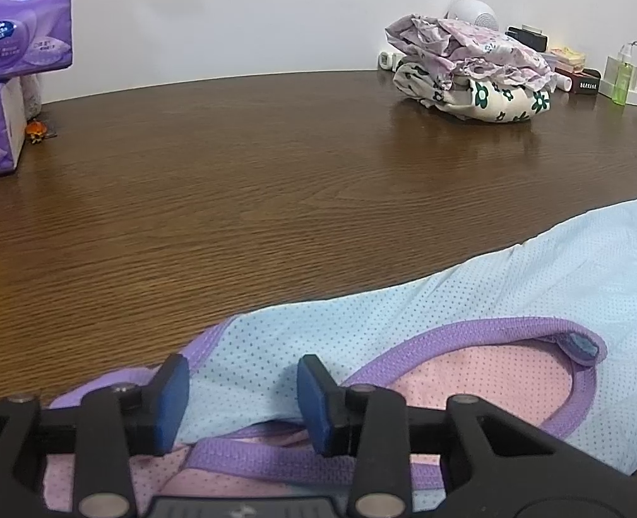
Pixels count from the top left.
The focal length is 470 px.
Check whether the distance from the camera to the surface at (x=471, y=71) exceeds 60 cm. No.
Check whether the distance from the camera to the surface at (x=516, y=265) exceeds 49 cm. No.
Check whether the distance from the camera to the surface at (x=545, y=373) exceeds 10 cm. Yes.
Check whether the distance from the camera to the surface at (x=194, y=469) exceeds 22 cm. No.
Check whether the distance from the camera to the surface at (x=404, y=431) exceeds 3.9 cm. Yes.
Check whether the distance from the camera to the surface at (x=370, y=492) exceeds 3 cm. Yes.
